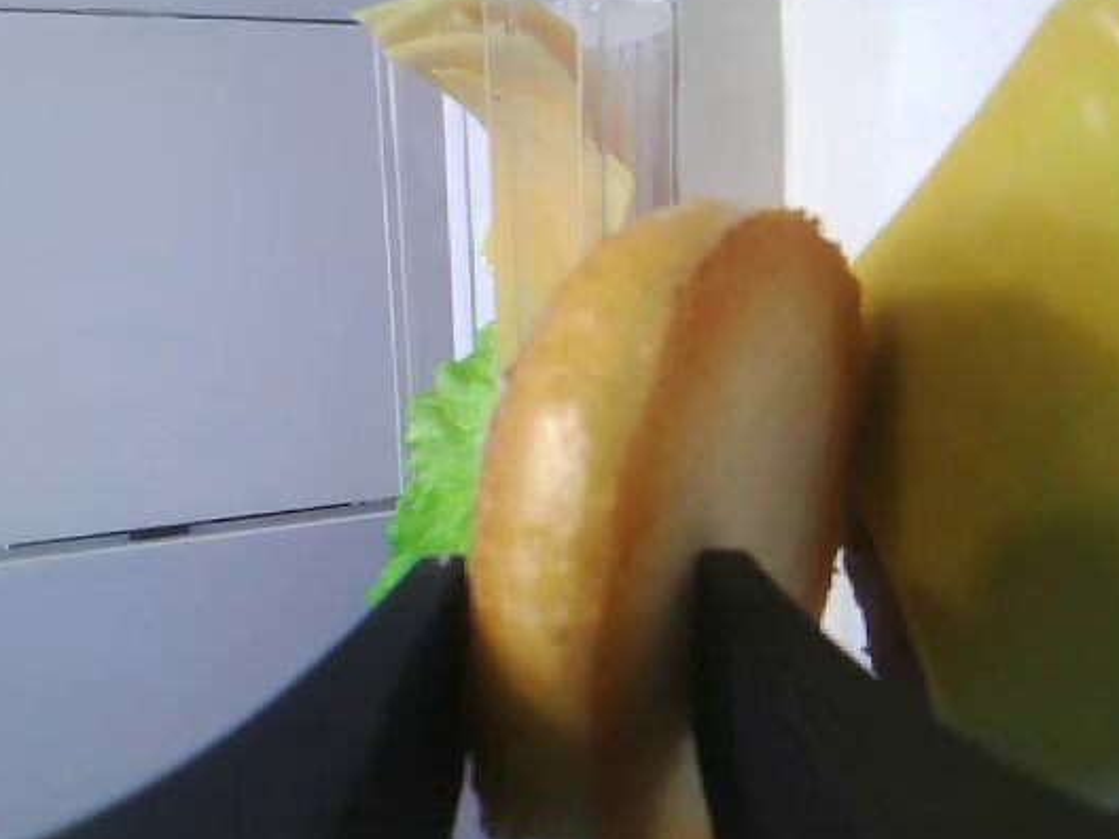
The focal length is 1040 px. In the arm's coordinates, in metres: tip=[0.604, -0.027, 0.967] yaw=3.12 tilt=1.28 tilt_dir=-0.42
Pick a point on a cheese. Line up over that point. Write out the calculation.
Cheese: at (1045, 543)
Spot straight below the gripper: (984, 637)
Gap right in the picture ≈ 0.012 m
Gap up in the picture ≈ 0.013 m
Picture right, in the arm's axes = (cos(yaw), sin(yaw)) = (cos(3.12), sin(3.12)) = (-1.000, 0.022)
Picture up, in the arm's axes = (-sin(yaw), cos(yaw)) = (-0.022, -1.000)
Move = gap right × picture right + gap up × picture up = 0.012 × (-1.000, 0.022) + 0.013 × (-0.022, -1.000) = (-0.012, -0.013) m
Goal = tip + move = (0.604, -0.027) + (-0.012, -0.013) = (0.592, -0.040) m
Length of the move = √((-0.012)² + (-0.013)²) = 0.018 m
Lined up already (within 0.02 m)? 0.018 < 0.02, so yes
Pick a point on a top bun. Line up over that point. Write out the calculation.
Top bun: at (653, 583)
Spot straight below the gripper: (984, 637)
Gap right in the picture ≈ 0.016 m, ignoring height (the point only appears left of the landing spot because of the viewpoint)
Gap up in the picture ≈ 0.011 m
Picture right, in the arm's axes = (cos(yaw), sin(yaw)) = (cos(3.12), sin(3.12)) = (-1.000, 0.022)
Picture up, in the arm's axes = (-sin(yaw), cos(yaw)) = (-0.022, -1.000)
Move = gap right × picture right + gap up × picture up = 0.016 × (-1.000, 0.022) + 0.011 × (-0.022, -1.000) = (-0.016, -0.011) m
Goal = tip + move = (0.604, -0.027) + (-0.016, -0.011) = (0.588, -0.038) m
Length of the move = √((-0.016)² + (-0.011)²) = 0.019 m
Lined up already (within 0.02 m)? 0.019 < 0.02, so yes
